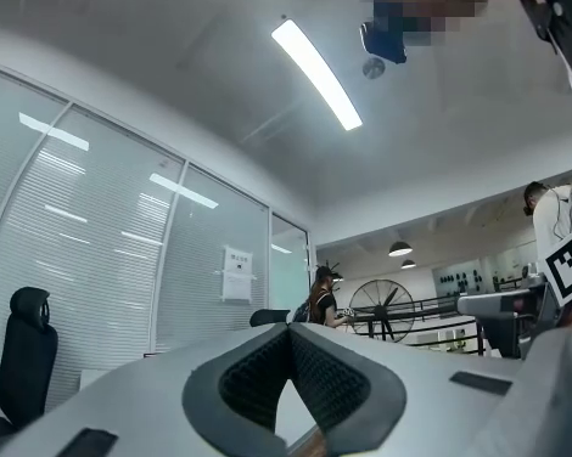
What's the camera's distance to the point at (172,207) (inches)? It's about 51.2 inches away.
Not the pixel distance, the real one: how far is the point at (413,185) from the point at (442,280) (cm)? I get 530.3 centimetres.
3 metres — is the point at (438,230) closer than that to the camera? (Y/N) N
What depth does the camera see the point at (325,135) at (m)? The camera is 2.710 metres from the point at (325,135).
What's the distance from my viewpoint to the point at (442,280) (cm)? About 518.5 centimetres from the camera.
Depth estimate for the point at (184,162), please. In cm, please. Roughly 147.6 centimetres.
